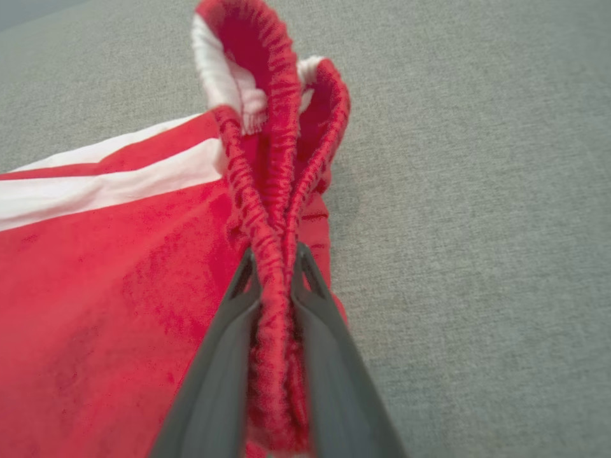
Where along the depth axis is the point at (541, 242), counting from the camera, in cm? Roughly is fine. That's 14cm.
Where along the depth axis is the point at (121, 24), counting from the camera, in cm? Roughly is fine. That's 22cm.
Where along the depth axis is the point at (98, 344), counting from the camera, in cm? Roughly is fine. That's 12cm.
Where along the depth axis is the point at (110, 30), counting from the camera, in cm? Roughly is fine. That's 22cm.
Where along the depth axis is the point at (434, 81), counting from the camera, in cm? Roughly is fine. That's 17cm.
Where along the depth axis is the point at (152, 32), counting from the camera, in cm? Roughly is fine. That's 21cm.
